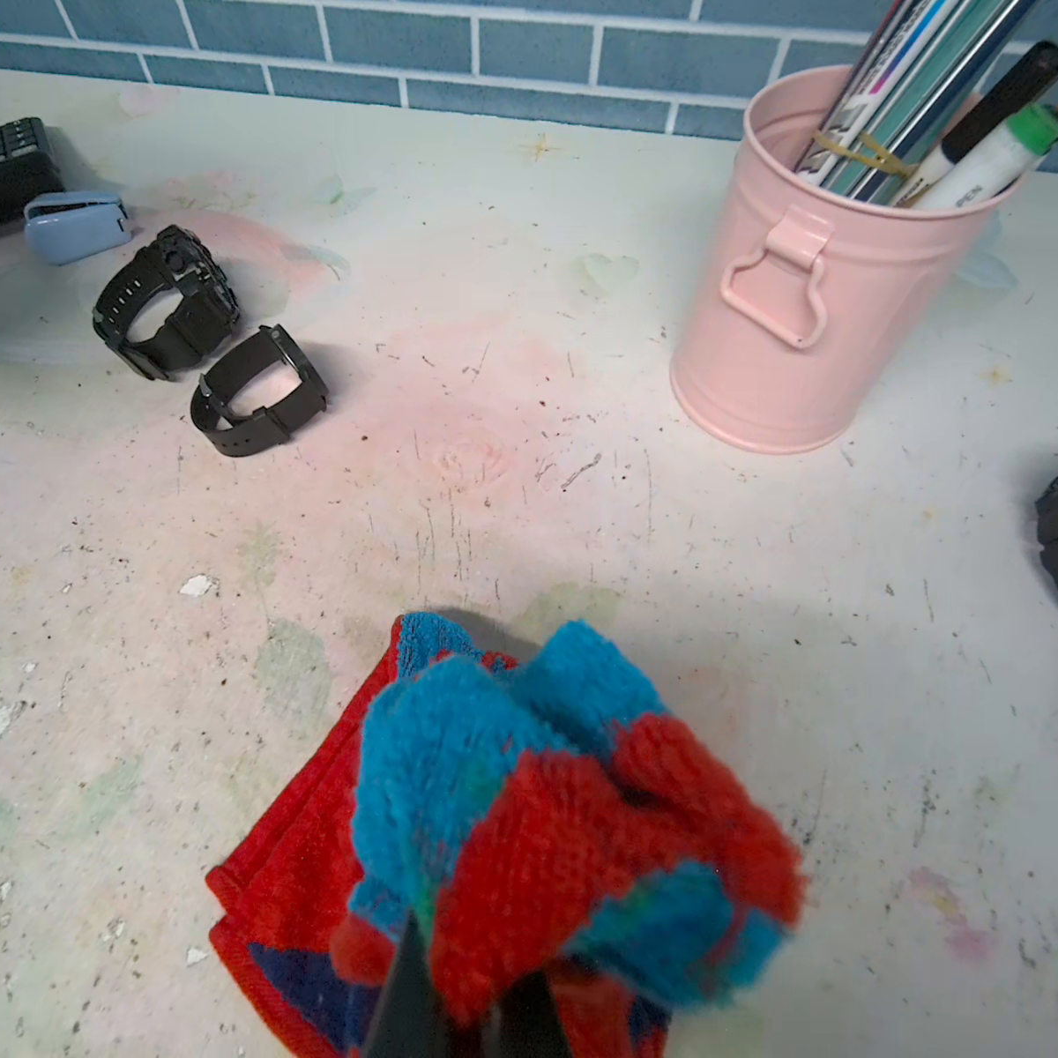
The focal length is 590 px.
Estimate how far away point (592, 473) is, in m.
0.296
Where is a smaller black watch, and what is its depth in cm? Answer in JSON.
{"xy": [175, 262], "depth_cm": 31.6}
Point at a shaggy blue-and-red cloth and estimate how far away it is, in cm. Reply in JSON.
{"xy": [517, 821], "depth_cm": 7.8}
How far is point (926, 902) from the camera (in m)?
0.202
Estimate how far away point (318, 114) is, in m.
0.480
